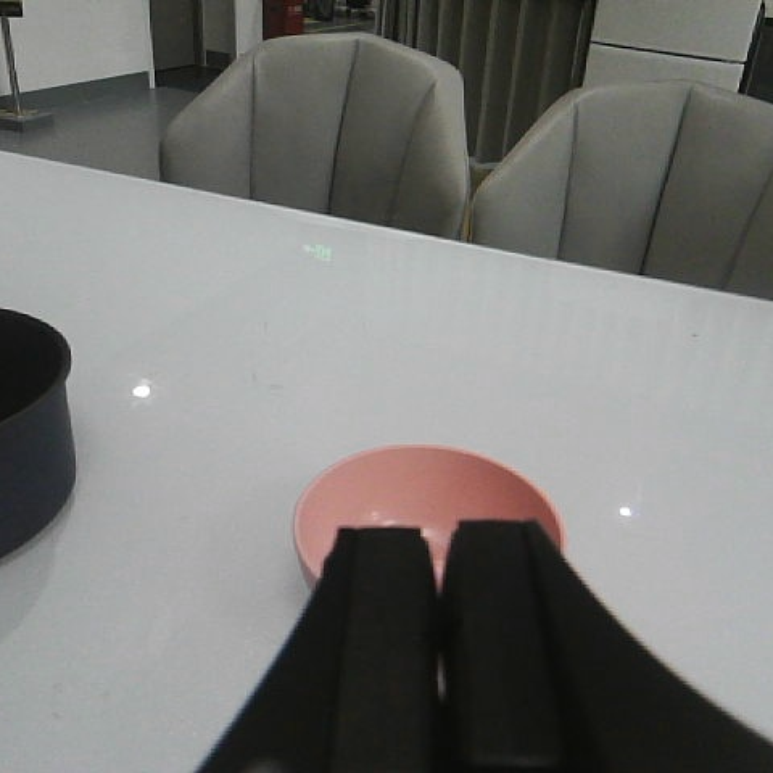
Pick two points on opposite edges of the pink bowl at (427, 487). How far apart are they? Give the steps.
Physical size ≈ 13.3 cm
Edge pixels: (294, 517), (550, 507)
Size in pixels = sqrt((550 - 294)^2 + (517 - 507)^2) = 256 px
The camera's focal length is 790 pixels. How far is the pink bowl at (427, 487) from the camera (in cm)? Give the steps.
Depth = focal length * physical size / size in pixels = 790 * 13.3 / 256 = 41.0 cm
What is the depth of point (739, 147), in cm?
106.1
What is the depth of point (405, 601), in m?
0.093
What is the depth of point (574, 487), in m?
0.528
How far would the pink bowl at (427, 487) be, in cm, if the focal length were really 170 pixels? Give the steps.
Depth = focal length * physical size / size in pixels = 170 * 13.3 / 256 = 8.8 cm
